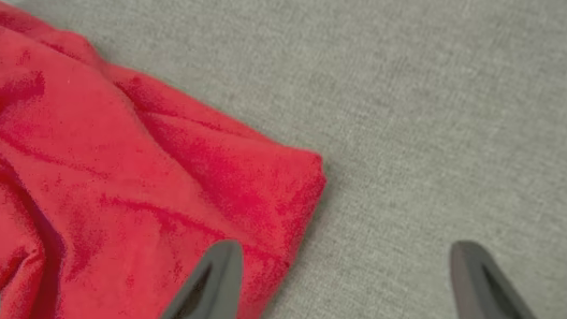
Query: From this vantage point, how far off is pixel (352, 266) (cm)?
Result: 20.6
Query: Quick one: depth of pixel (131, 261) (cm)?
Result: 21.4
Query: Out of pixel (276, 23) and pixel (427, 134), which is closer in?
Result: pixel (427, 134)
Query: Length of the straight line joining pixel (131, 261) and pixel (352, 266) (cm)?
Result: 8.8
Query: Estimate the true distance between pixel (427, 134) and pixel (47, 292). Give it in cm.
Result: 17.0
